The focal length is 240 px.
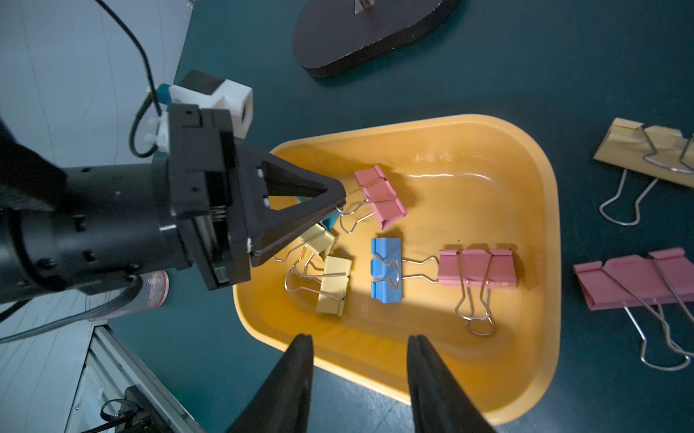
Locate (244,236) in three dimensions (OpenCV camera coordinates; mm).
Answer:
(-58, 12, 133)

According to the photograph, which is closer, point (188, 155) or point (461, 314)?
point (188, 155)

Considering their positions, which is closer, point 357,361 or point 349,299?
point 357,361

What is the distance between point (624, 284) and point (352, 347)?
179mm

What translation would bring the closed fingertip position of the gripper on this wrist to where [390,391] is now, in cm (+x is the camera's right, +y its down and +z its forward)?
(2.3, 5.1, 5.2)

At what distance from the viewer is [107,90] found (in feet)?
1.598

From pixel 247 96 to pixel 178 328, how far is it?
363 mm

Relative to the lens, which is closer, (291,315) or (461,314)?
(461,314)

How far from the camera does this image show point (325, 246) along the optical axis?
0.835ft

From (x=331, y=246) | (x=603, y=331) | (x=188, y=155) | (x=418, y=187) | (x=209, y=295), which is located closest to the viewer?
(x=188, y=155)

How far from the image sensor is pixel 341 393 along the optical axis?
0.231 m

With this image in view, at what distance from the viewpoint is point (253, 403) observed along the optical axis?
0.214 feet

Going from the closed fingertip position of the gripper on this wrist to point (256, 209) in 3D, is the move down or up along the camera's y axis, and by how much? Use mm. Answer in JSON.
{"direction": "up", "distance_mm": 52}

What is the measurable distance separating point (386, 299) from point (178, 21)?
2.394 feet

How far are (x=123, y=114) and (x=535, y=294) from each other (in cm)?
73.5

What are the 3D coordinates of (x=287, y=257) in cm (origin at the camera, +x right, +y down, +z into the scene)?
(-7.4, 4.9, 28.2)

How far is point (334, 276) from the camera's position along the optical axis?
0.796 feet

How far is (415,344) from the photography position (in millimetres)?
86

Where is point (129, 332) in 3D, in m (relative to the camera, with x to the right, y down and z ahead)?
(-0.400, 0.202, 0.437)

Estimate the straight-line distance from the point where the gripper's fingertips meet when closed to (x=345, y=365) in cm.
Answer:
8.7

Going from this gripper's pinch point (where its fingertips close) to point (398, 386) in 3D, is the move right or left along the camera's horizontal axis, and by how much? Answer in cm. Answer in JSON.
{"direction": "right", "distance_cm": 2.8}

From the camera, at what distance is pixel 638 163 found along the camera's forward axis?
15.7 centimetres

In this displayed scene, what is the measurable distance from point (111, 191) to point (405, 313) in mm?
212

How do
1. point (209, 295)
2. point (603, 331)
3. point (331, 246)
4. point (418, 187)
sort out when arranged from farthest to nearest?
1. point (209, 295)
2. point (331, 246)
3. point (418, 187)
4. point (603, 331)

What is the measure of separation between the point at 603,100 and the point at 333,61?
0.843 feet

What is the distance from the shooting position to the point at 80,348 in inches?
20.12

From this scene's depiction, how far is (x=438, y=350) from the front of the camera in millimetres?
194
